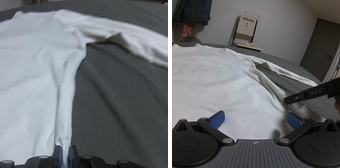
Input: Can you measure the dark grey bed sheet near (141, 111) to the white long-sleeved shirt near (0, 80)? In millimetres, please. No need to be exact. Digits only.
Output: 220
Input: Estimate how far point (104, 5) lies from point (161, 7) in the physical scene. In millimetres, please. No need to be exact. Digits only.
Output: 197
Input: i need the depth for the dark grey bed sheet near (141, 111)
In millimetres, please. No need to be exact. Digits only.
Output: 193
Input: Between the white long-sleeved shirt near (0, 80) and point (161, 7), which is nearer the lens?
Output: white long-sleeved shirt near (0, 80)
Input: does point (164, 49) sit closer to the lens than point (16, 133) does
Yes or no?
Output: No.
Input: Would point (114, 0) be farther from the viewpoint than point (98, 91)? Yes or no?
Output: Yes.
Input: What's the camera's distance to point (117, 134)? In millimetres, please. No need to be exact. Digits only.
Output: 172
